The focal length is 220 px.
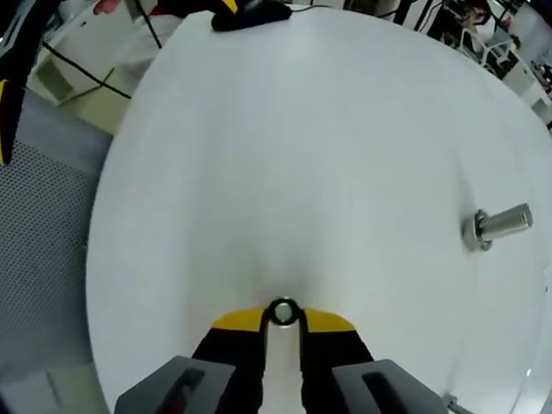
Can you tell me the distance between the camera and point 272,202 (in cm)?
13.7

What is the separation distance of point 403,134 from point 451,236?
0.094 m

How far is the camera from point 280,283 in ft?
0.402

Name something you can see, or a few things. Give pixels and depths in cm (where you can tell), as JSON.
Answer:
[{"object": "desk", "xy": [328, 150], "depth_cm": 14.9}, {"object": "washer", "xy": [284, 313], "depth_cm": 11.5}, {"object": "upright bolt", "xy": [497, 227]}]

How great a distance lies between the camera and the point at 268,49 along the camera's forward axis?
0.189 meters

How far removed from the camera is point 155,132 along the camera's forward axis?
157 millimetres

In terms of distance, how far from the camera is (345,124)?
157 mm

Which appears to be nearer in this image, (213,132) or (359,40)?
(213,132)

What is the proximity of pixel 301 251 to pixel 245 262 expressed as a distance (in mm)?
34

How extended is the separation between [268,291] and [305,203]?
5.9 cm

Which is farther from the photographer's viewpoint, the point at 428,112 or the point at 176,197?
the point at 428,112

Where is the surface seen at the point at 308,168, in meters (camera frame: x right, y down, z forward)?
(0.022, -0.026, 0.145)

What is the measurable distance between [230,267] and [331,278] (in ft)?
0.202

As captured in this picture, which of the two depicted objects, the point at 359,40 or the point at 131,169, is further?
the point at 359,40

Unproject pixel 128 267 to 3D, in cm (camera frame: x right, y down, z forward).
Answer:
(-10.5, 4.2, 12.4)

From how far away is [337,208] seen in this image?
0.448 ft

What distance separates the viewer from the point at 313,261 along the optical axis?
0.126 m

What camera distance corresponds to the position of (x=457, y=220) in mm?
134
